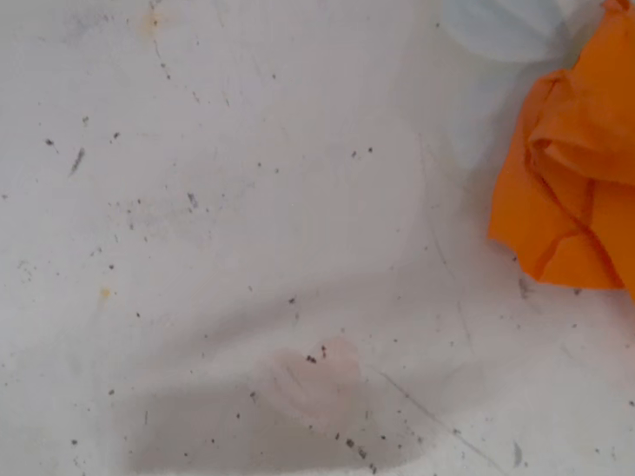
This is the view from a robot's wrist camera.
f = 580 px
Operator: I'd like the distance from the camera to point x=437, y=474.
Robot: 0.197 meters
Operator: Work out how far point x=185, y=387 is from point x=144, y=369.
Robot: 0.017 meters
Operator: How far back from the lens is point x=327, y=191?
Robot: 0.225 meters
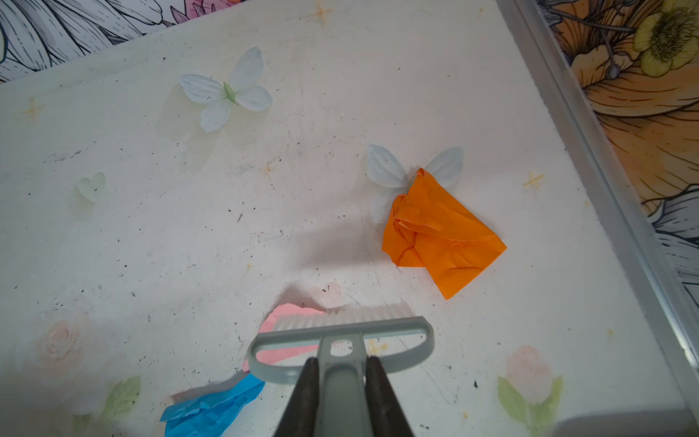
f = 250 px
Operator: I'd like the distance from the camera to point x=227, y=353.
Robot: 0.244 meters
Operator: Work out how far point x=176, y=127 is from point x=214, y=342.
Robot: 0.234 meters
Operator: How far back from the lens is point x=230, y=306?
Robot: 0.251 meters
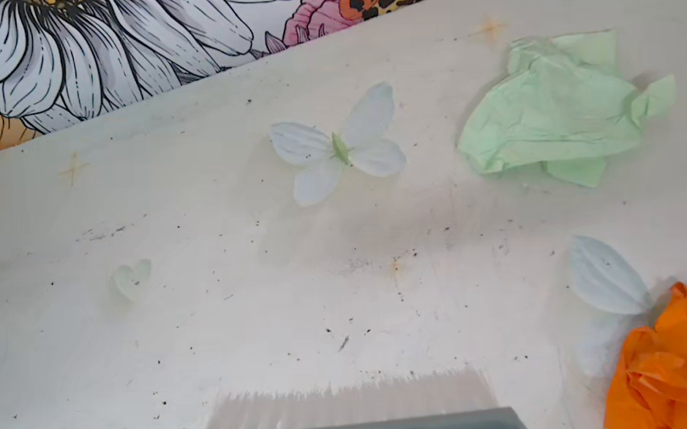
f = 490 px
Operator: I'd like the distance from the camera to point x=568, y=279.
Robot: 0.299 meters
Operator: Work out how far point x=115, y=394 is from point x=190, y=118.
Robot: 0.225 meters
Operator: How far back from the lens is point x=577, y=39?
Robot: 0.369 meters
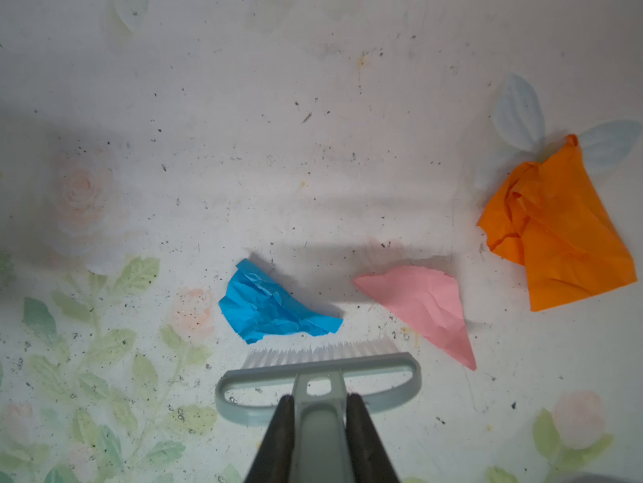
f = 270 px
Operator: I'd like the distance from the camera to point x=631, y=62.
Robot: 0.204 meters
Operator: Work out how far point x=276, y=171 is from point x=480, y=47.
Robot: 0.182 meters
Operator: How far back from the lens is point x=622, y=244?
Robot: 0.195 meters
